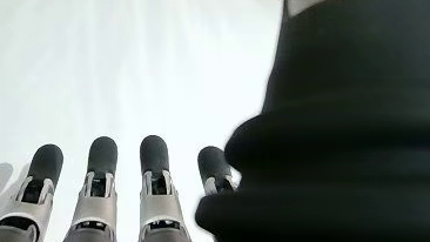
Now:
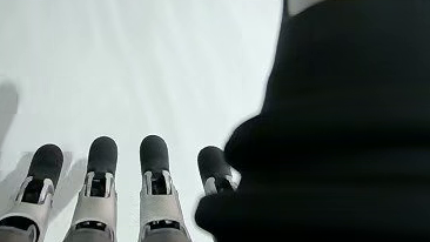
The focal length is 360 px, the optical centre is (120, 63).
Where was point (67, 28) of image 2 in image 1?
[44, 42]
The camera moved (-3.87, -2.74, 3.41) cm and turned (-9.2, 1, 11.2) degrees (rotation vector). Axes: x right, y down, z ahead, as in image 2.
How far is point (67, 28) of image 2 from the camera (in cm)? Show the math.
In image 1: (44, 42)
Lens distortion: small
Without the rotation = (44, 42) rotated by (9.2, -1, -11.2) degrees = (27, -1)
Disparity in x = 27 - 67 = -40 px
Pixels from centre = 27 - 120 = -93 px
Depth = (focal length * move right - pixels from centre * move ahead) / disparity = (360 * (-3.87) - (-93) * 3.41) / (-40) = (-1393.2 - (-317.13)) / (-40) = -1076.07 / (-40) = 26.9 cm
